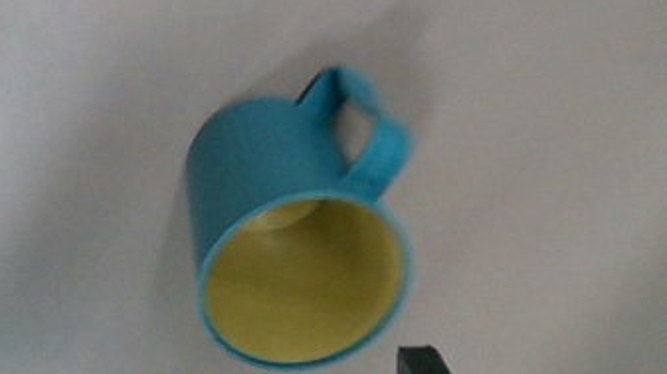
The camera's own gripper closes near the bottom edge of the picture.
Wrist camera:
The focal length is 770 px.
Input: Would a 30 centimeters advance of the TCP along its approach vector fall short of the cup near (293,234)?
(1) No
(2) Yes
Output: (1) No
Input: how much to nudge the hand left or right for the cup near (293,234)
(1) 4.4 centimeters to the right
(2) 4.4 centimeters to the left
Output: (1) 4.4 centimeters to the right
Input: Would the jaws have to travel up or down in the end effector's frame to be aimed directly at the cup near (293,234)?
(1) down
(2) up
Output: (1) down
